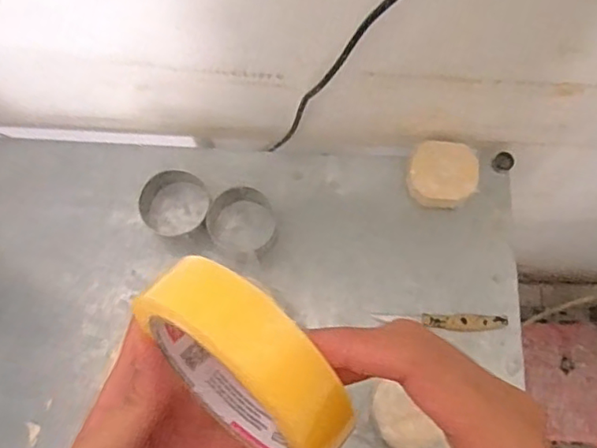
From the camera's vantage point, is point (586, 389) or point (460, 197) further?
point (586, 389)

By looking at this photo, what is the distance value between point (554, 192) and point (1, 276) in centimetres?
78.6

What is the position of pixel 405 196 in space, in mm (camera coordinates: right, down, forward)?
(138, -35, 731)

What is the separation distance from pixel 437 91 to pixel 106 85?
373 mm

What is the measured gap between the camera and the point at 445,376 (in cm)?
19.2

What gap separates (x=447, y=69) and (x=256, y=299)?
1.523 ft

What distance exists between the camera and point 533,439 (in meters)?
0.190

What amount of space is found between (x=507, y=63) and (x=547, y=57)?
38mm

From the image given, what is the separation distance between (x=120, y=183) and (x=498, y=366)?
51.9cm

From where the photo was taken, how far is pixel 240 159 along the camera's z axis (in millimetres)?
765

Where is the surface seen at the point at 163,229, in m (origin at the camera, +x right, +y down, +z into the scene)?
(-0.171, 0.007, 0.737)

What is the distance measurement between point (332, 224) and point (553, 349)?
70.4cm

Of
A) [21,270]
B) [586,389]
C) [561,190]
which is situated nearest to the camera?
[21,270]

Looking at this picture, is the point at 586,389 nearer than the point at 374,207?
No

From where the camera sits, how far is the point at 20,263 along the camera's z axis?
2.370ft

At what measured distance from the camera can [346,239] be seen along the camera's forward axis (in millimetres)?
730

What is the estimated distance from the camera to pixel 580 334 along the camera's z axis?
1217 mm

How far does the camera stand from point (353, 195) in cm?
73.9

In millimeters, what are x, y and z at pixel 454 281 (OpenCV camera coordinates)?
(191, 71, 692)

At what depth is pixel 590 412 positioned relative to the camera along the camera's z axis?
3.799 ft

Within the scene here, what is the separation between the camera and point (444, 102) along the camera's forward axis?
64.7 cm

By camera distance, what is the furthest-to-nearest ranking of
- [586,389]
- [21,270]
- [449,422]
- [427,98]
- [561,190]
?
[586,389] > [561,190] > [21,270] > [427,98] > [449,422]
